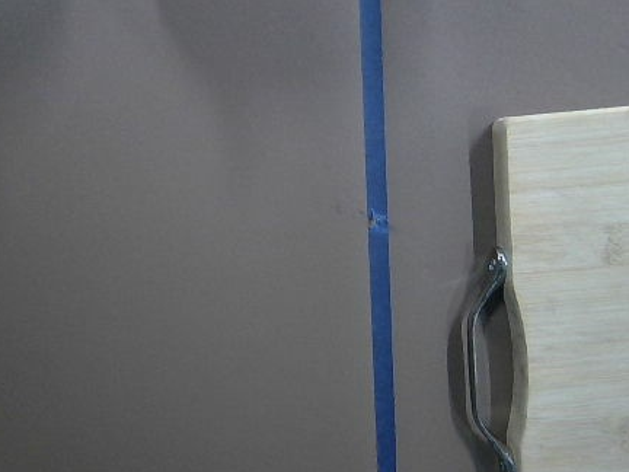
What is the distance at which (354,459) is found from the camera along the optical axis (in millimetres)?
341

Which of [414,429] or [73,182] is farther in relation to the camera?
[414,429]

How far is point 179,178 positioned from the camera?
320 millimetres

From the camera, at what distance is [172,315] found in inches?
12.84

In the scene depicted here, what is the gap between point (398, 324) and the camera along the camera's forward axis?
33.6cm

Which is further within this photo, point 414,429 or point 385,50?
point 414,429

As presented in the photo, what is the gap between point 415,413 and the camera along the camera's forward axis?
13.44 inches

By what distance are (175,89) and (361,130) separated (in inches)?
3.55

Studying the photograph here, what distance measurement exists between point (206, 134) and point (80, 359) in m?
0.125

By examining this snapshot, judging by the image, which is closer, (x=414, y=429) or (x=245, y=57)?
(x=245, y=57)

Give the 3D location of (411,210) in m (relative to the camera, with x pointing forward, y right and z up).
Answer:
(0.331, 0.046, 0.012)

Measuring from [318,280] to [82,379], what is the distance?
126 mm

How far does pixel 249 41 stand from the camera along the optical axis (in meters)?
0.316

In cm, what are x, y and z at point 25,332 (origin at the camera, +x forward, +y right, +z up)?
(32.1, -14.1, -4.7)

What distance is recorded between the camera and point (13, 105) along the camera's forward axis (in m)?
0.310

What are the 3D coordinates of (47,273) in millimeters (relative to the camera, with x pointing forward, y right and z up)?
(319, -129, -18)

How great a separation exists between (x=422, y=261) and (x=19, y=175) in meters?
0.198

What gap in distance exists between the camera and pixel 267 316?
1.083ft

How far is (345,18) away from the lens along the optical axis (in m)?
0.318

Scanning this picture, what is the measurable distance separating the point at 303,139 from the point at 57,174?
118 mm

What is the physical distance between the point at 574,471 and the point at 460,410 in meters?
0.058
